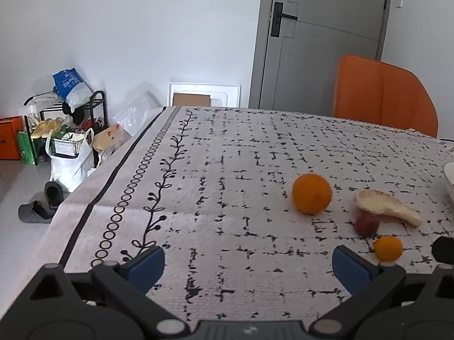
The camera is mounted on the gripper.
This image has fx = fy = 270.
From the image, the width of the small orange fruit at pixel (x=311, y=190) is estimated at 4.0 centimeters.
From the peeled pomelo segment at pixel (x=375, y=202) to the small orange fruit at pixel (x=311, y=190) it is 7.4 centimeters.
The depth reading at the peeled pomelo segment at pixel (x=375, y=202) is 25.8 centimeters.
